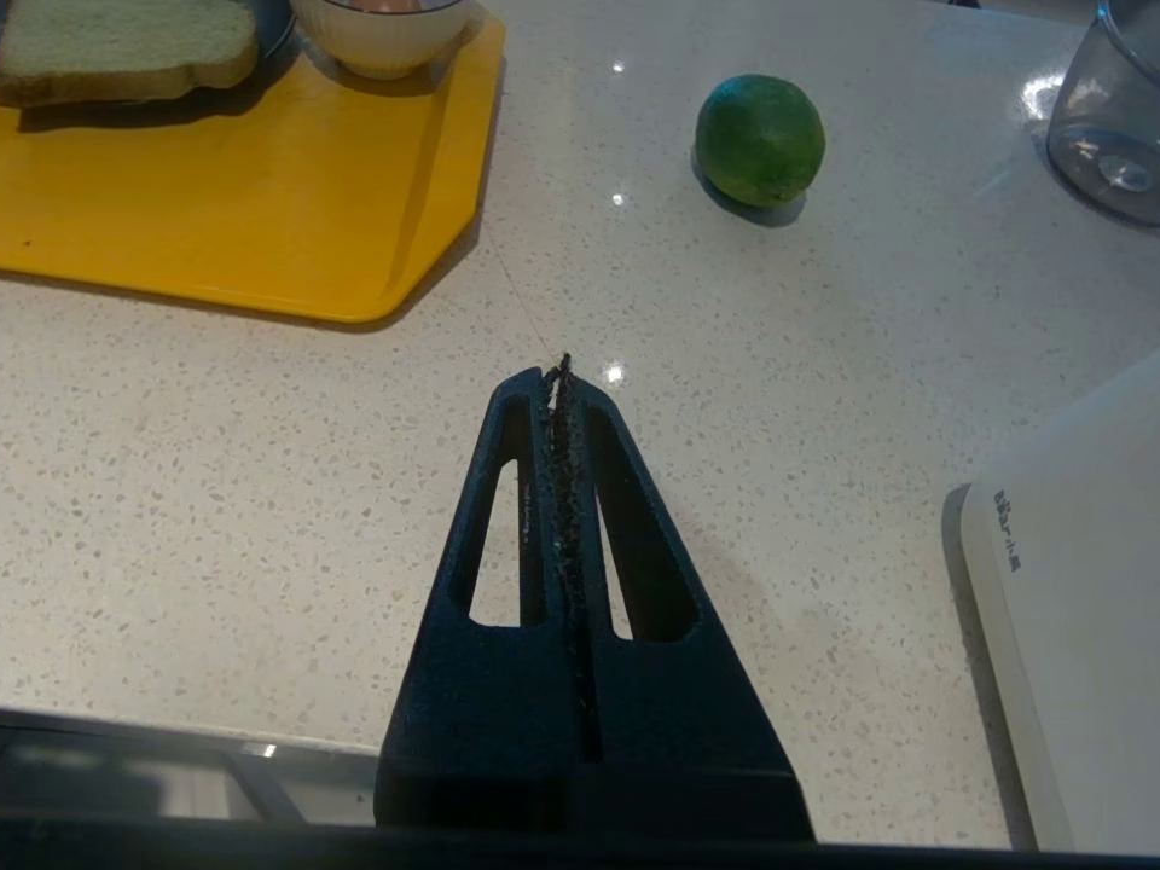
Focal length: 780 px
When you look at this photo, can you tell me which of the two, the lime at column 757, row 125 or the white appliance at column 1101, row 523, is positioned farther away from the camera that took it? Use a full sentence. Checking the lime at column 757, row 125 against the white appliance at column 1101, row 523, the farther from the camera turns out to be the lime.
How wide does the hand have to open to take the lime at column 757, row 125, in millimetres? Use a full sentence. In reality, the lime at column 757, row 125 is 71mm wide.
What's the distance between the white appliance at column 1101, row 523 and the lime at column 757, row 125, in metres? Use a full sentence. The segment joining the white appliance at column 1101, row 523 and the lime at column 757, row 125 has a length of 0.251m.
